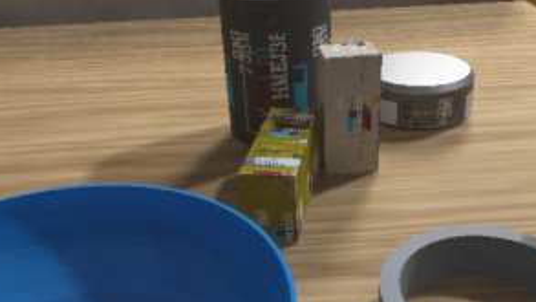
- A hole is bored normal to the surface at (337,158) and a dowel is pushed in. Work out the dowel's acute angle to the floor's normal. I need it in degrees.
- Roughly 90 degrees.
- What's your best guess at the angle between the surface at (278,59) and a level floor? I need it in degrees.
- Roughly 90 degrees.
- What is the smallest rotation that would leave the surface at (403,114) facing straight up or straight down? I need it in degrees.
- Roughly 90 degrees.
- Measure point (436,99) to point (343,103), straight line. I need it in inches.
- Roughly 3.7 inches.
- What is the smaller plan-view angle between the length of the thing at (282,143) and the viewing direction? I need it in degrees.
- Roughly 13 degrees.
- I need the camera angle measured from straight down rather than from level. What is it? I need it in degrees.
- Roughly 64 degrees.
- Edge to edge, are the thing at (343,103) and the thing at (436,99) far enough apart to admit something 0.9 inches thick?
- Yep.
